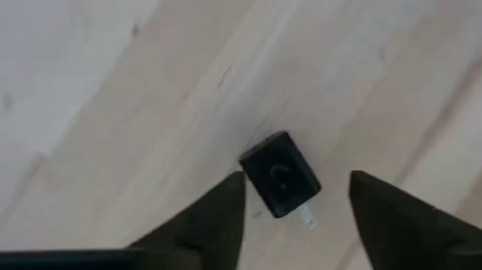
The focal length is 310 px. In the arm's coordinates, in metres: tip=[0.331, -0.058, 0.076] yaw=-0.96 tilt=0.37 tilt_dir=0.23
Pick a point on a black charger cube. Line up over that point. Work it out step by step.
Black charger cube: pixel (275, 165)
Where the gripper would land: (271, 162)
Gap right in the image: about 0.002 m
Gap up in the image: about -0.001 m
Image right, in the arm's axes = (cos(yaw), sin(yaw)) = (cos(-0.96), sin(-0.96)) = (0.574, -0.819)
Image up, in the arm's axes = (-sin(yaw), cos(yaw)) = (0.819, 0.574)
Move = gap right * image right + gap up * image up = 0.002 * (0.574, -0.819) + (-0.001) * (0.819, 0.574) = (0.000, -0.002) m
Target = tip + move = (0.331, -0.058) + (0.000, -0.002) = (0.331, -0.060) m
Distance to move = sqrt(0.000^2 + (-0.002)^2) = 0.002 m
Lined up already (within 0.02 m)? 0.002 < 0.02, so yes
